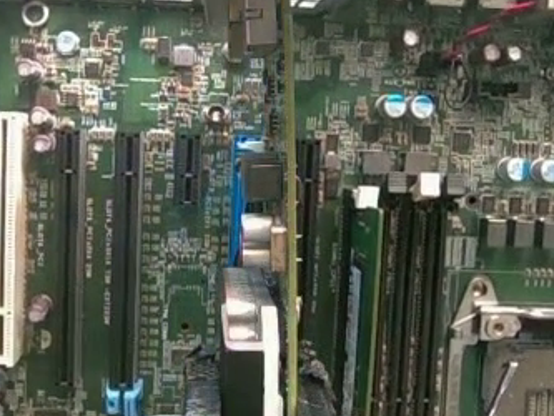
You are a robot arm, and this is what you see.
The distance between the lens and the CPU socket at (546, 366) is 25 cm.
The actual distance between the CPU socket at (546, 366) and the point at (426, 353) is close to 5 cm.
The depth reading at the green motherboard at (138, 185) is 22 cm.
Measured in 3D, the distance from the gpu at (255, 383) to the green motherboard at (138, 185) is 12 cm.
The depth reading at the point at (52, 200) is 22 cm.
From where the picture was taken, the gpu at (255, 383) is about 12 cm away.
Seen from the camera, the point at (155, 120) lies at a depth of 23 cm.
